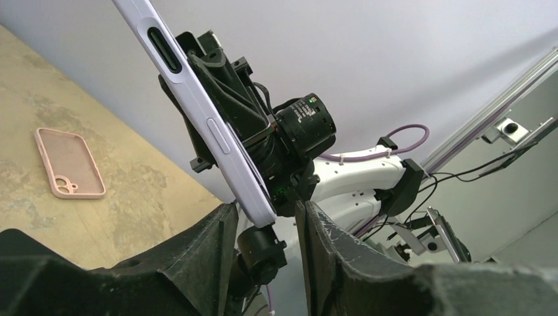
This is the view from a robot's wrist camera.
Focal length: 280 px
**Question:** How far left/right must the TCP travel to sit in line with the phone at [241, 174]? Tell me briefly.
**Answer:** For the phone at [241, 174]: 11 millimeters to the left.

